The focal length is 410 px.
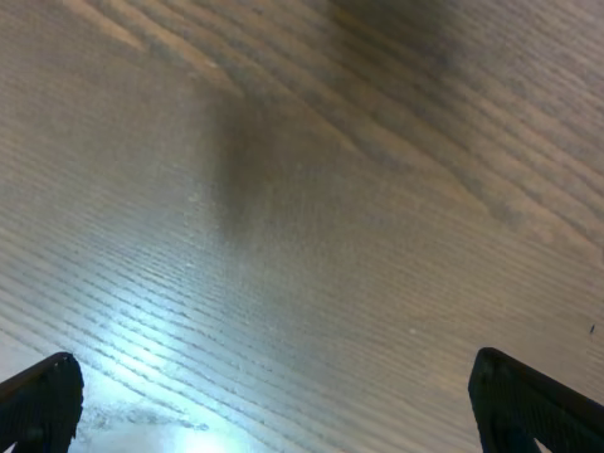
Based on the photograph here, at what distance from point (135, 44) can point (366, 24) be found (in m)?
0.131

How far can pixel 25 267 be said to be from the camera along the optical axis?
213 millimetres

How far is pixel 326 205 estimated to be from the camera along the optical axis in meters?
0.239

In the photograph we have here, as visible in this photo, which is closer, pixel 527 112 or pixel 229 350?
pixel 229 350

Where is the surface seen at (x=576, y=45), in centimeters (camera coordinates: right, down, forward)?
(16.4, -10.8, 25.8)

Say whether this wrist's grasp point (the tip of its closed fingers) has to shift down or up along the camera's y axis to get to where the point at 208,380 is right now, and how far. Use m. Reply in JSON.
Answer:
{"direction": "down", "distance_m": 0.055}

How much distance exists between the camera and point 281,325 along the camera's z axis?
23.8 cm

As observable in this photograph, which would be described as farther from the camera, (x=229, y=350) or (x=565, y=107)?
(x=565, y=107)

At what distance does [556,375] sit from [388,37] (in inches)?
9.12

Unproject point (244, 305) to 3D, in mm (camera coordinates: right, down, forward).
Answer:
(-33, 45, 234)

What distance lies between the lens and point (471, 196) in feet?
0.828

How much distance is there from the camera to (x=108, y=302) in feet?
0.727

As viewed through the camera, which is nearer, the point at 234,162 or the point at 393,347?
the point at 234,162

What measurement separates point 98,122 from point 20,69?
0.164ft

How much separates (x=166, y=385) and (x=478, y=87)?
25.2cm

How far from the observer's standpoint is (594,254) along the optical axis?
0.267 m

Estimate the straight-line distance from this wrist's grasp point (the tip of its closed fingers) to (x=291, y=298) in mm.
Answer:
144

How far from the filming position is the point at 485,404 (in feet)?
0.305

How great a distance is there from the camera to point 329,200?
9.40 inches

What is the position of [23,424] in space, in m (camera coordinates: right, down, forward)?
(-0.051, 0.036, 0.070)

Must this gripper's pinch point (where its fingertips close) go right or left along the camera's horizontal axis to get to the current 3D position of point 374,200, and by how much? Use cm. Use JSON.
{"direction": "right", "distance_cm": 5.1}

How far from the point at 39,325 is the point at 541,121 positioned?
1.038ft

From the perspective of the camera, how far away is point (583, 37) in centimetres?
25.9

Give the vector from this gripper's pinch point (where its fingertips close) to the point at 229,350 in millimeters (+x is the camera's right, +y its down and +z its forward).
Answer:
(-33, 38, 139)

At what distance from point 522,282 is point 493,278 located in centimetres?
1.9
